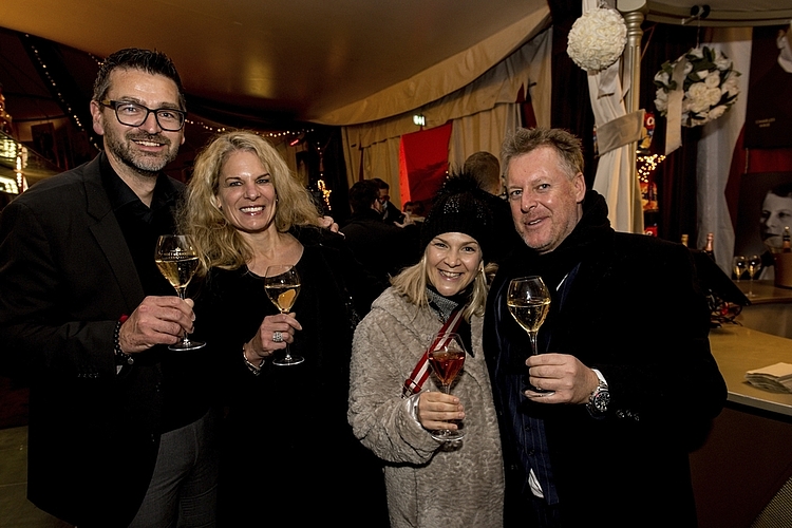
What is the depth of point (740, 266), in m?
3.725
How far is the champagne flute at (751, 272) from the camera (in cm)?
379.5
